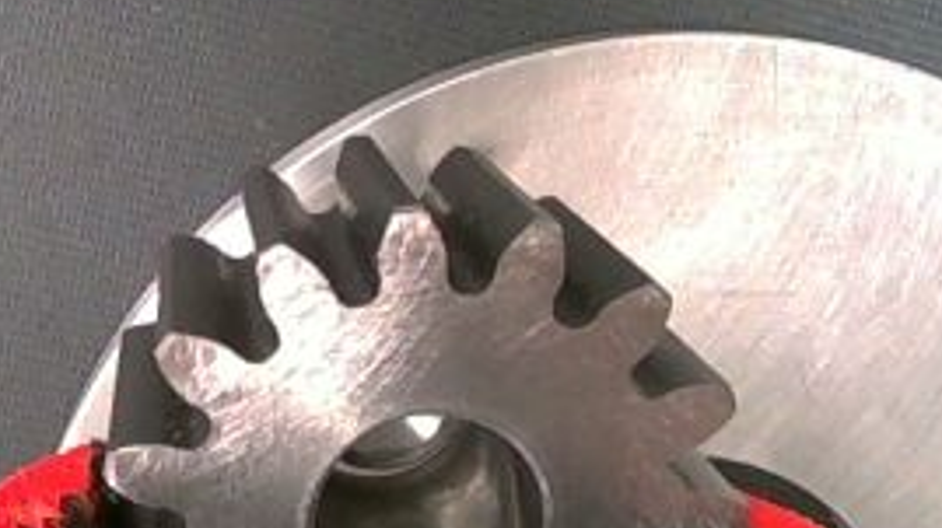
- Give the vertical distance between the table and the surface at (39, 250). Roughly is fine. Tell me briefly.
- It's 0 millimeters up.
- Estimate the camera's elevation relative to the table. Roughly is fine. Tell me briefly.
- It's 135 millimeters up.
